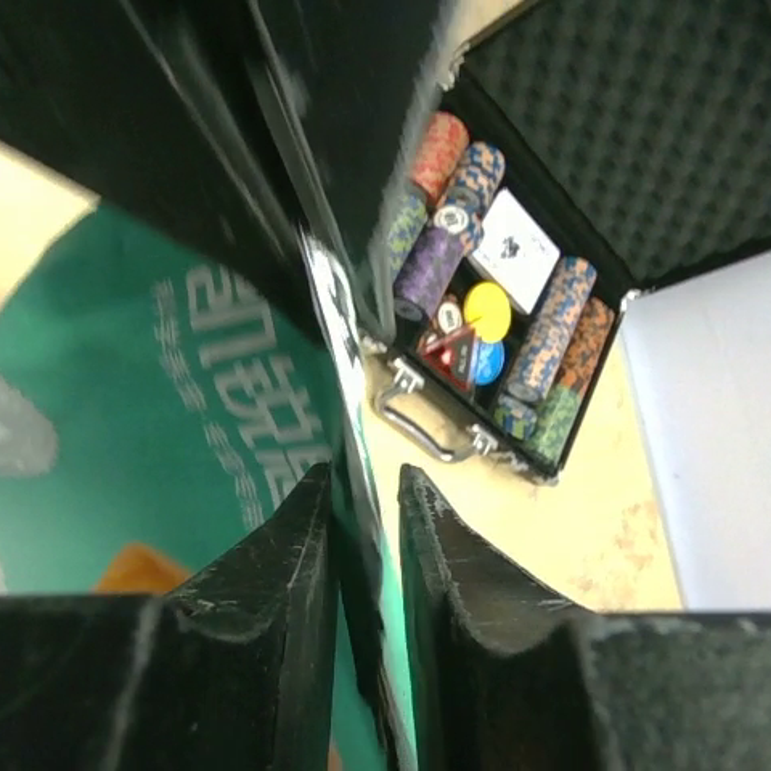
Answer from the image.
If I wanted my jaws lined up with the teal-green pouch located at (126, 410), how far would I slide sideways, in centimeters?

left: 5.9 cm

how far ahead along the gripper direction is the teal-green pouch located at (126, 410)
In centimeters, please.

~3.1 cm

